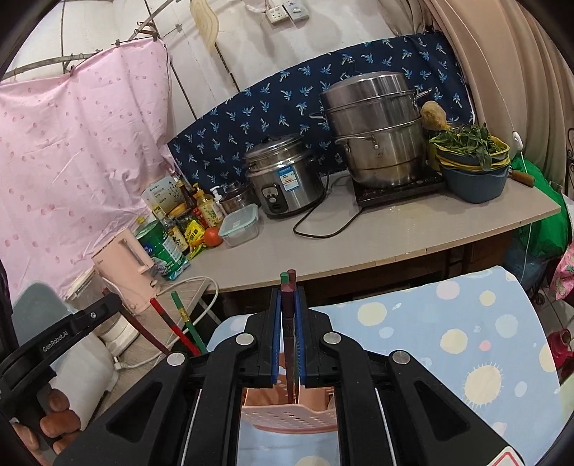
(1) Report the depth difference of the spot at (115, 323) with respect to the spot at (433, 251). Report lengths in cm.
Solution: 6.0 cm
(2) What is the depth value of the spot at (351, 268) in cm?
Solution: 45.8 cm
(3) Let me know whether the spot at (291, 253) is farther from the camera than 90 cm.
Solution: no
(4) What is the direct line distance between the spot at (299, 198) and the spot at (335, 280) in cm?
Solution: 31.1 cm
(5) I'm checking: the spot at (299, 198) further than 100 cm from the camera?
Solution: no
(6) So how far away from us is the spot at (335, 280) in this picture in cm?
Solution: 55.5 cm
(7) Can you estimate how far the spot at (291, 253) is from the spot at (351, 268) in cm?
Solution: 17.9 cm
